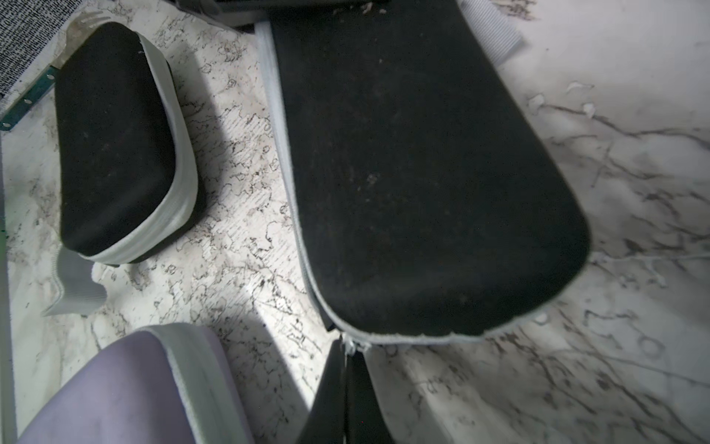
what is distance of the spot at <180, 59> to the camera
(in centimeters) 23.2 cm.
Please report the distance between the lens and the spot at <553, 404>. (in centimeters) 8.4 cm.
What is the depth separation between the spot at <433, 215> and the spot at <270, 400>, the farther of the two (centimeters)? 4.4 cm.
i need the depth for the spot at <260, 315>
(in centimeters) 13.1 cm.
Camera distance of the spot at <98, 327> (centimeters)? 17.1 cm.
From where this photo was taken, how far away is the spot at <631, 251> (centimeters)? 8.7 cm.
